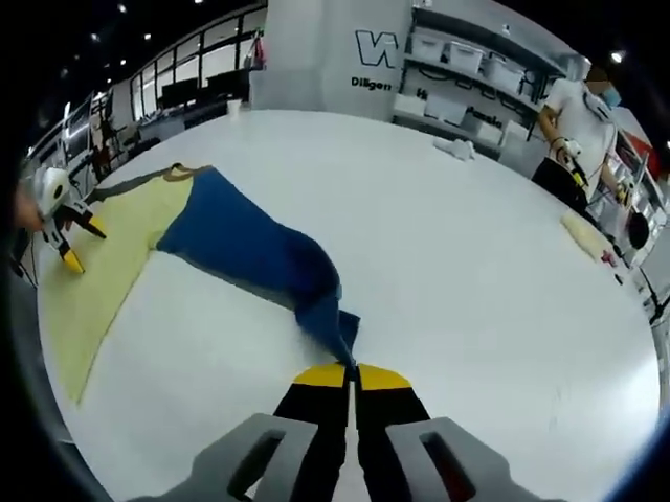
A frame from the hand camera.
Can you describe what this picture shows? A gripper with yellow-tipped jaws holds the end of a blue sleeve on a yellow garment, while another gripper is over the garment at the left and a person stands in the background on the right.
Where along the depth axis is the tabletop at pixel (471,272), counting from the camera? Approx. 0.234 meters.
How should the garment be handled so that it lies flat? Grip the edge of the fabric gently and pull it outward slowly to smooth the folds without stretching it.
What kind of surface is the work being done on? It is a smooth, white tabletop in an indoor workspace.
